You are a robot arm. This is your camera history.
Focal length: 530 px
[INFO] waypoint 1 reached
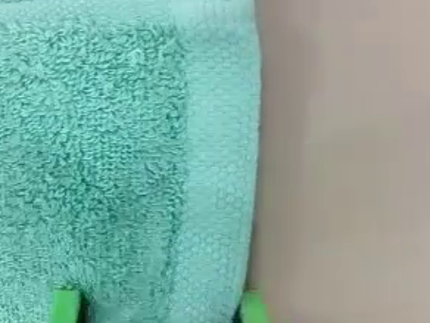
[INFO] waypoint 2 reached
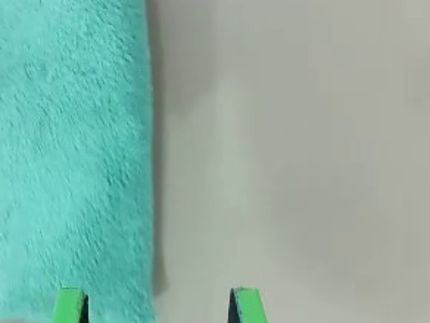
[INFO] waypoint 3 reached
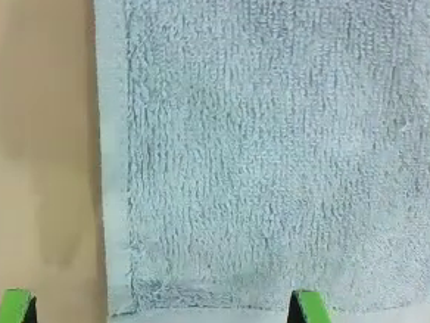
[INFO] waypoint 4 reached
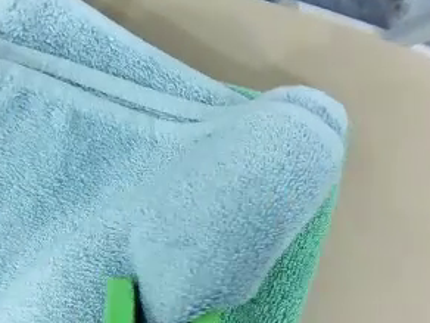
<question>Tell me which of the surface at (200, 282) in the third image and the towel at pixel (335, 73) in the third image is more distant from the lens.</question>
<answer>surface at (200, 282) in the third image</answer>
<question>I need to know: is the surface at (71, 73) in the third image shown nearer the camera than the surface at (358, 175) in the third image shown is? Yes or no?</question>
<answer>yes</answer>
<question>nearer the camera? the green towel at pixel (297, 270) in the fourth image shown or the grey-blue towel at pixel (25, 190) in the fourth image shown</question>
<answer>grey-blue towel</answer>
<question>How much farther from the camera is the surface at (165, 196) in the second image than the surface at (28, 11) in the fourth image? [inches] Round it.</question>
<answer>3</answer>
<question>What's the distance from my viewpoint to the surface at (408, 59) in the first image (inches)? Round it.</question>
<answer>5</answer>
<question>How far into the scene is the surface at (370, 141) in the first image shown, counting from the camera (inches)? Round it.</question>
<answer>5</answer>
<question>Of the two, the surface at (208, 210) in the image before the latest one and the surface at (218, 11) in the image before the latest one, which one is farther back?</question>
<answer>surface at (208, 210) in the image before the latest one</answer>
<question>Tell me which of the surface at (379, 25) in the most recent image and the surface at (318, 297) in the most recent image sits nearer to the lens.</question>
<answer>surface at (318, 297) in the most recent image</answer>
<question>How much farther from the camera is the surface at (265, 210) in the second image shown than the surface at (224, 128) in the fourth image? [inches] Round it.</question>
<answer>3</answer>
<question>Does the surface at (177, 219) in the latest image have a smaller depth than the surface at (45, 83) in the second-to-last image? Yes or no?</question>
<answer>no</answer>
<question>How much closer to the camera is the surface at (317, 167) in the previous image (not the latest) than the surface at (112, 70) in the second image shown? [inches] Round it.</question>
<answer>3</answer>
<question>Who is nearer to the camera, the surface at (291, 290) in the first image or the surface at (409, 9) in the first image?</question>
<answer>surface at (409, 9) in the first image</answer>
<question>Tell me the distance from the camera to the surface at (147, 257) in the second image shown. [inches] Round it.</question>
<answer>10</answer>
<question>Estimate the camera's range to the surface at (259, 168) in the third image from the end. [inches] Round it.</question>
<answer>10</answer>
